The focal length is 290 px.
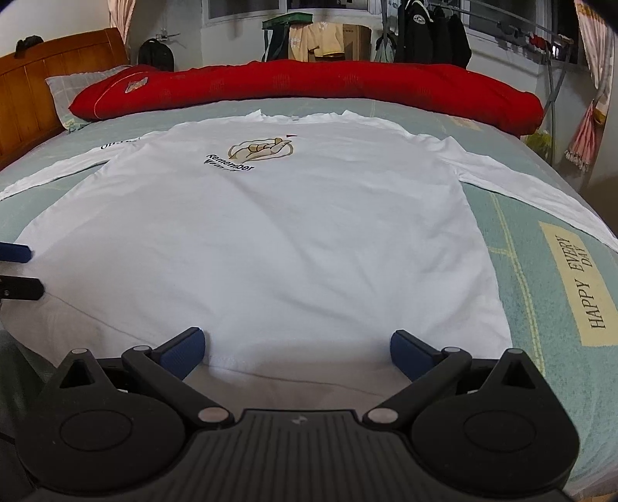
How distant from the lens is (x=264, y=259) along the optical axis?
0.181 m

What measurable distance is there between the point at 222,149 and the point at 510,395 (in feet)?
1.191

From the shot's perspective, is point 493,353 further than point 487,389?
Yes

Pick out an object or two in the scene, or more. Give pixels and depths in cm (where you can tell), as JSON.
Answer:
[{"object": "long red rolled quilt", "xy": [309, 89], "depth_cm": 67.4}, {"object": "white long-sleeved shirt", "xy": [270, 232], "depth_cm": 19.9}, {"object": "wooden headboard", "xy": [26, 83]}, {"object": "bed", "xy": [560, 367]}]

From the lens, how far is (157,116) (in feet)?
2.157

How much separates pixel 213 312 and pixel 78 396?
0.338ft

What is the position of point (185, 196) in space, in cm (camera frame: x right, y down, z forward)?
(-10.3, -6.3, 24.1)

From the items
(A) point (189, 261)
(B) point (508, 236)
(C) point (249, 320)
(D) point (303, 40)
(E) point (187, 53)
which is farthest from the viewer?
(E) point (187, 53)

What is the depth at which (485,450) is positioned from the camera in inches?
1.51

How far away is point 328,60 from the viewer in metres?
1.499

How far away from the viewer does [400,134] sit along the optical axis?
0.397 m

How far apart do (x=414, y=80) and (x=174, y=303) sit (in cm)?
79.5

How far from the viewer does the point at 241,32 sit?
1.893m

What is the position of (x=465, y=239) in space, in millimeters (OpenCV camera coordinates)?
(126, -20, 193)

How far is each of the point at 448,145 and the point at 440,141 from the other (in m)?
0.016

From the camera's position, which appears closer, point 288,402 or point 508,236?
point 288,402

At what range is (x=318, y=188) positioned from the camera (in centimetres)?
24.6

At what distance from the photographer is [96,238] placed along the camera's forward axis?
0.669 feet
